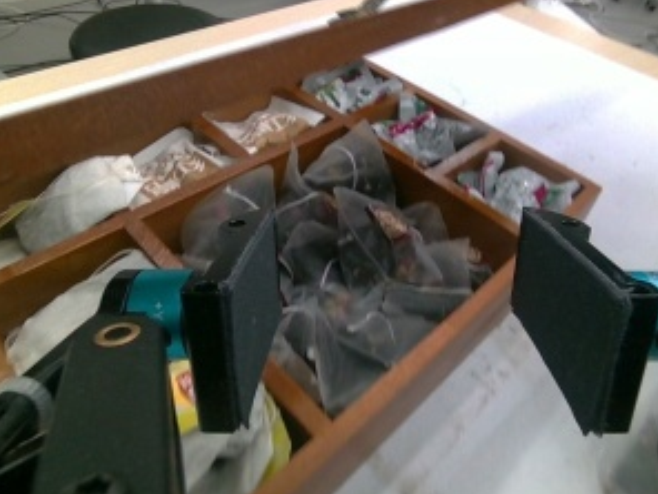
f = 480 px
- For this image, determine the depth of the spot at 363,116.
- roughly 27.5 cm
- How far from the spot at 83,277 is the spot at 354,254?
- roughly 11.3 cm
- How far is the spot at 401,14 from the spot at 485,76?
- roughly 34.2 cm
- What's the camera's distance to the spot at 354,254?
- roughly 22.1 cm
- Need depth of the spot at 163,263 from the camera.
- roughly 19.1 cm
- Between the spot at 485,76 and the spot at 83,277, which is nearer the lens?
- the spot at 83,277
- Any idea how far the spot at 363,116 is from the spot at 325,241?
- roughly 8.8 cm
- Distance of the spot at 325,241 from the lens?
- roughly 22.8 cm
